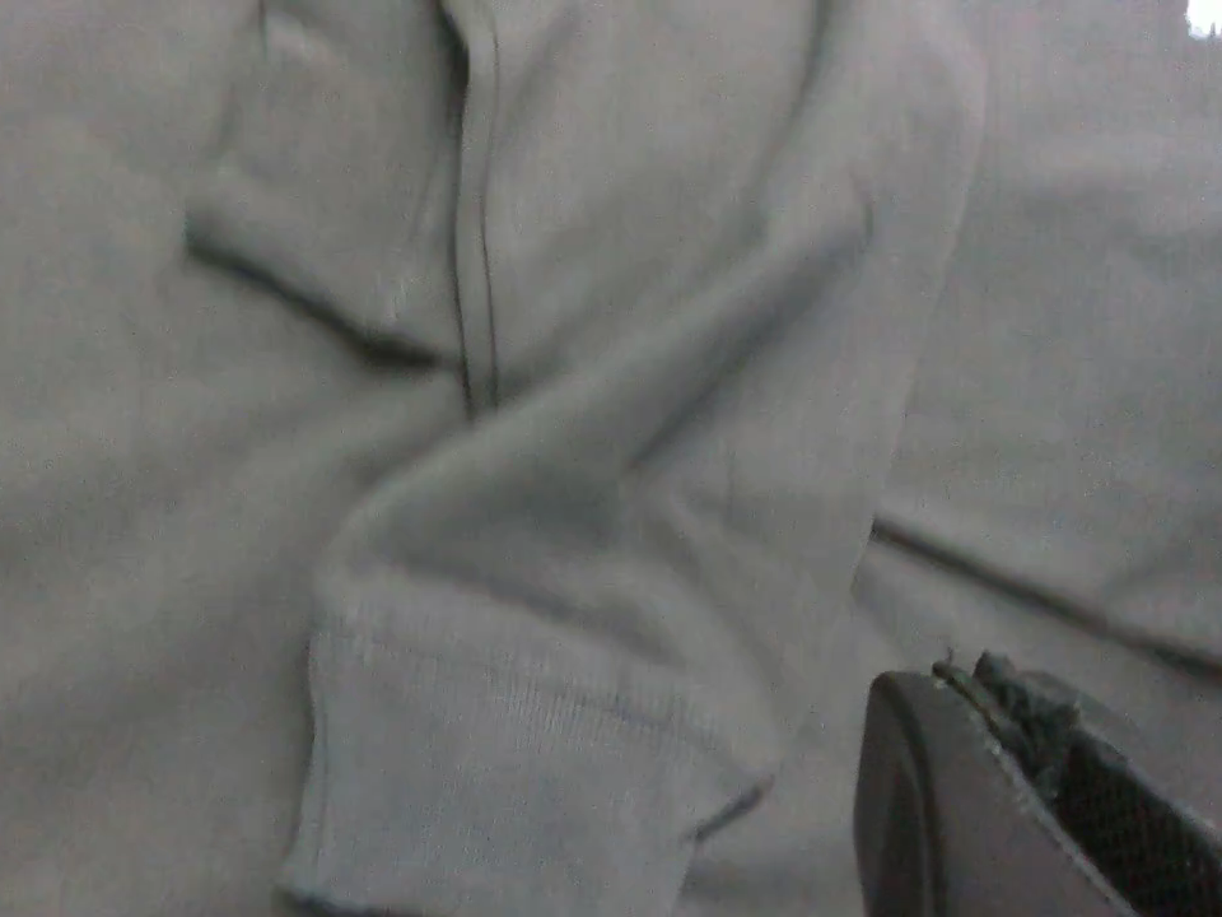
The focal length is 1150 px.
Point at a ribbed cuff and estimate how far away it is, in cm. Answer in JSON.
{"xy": [503, 800], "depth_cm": 25.1}
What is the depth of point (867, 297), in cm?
28.6
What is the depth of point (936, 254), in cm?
29.0
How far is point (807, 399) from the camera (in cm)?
27.9
